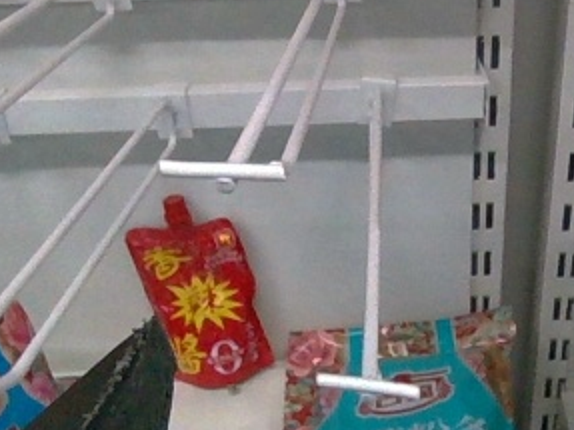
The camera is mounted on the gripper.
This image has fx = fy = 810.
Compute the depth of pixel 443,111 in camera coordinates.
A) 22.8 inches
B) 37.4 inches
A) 22.8 inches
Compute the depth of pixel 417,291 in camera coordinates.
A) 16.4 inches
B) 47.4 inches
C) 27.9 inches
C) 27.9 inches
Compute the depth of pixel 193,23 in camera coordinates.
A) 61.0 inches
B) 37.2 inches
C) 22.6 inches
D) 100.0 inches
C) 22.6 inches
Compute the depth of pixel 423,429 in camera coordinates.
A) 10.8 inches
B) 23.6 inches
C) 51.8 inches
B) 23.6 inches
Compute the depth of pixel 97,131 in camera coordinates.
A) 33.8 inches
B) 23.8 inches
B) 23.8 inches
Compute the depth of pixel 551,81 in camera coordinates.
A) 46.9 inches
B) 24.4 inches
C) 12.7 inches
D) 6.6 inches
B) 24.4 inches
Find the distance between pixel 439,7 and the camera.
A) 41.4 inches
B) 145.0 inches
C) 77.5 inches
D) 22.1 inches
D) 22.1 inches
